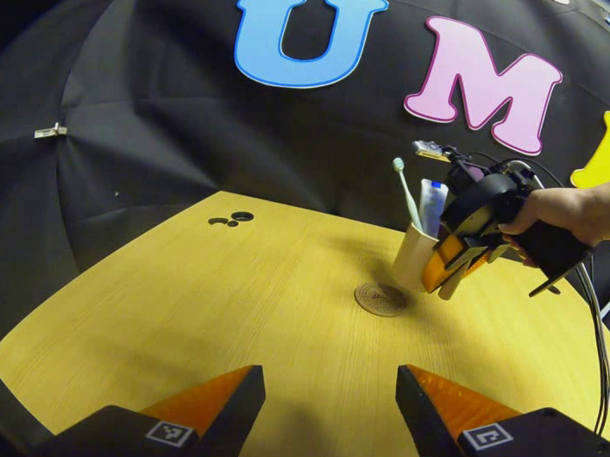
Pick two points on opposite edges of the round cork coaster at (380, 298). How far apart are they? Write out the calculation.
Actual size ≈ 8.8 cm
Opposite edges: (355, 289), (404, 309)
Apparent size = √((404 - 355)² + (309 - 289)²) = 53 px
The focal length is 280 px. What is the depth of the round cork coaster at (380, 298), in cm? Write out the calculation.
Distance from the camera = focal length × actual size / apparent size = 280 × 8.8 / 53 = 46.5 cm
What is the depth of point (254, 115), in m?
0.530
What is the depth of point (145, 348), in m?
0.248
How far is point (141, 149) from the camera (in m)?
0.512
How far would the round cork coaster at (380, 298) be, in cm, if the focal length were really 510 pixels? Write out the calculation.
Distance from the camera = focal length × actual size / apparent size = 510 × 8.8 / 53 = 84.7 cm
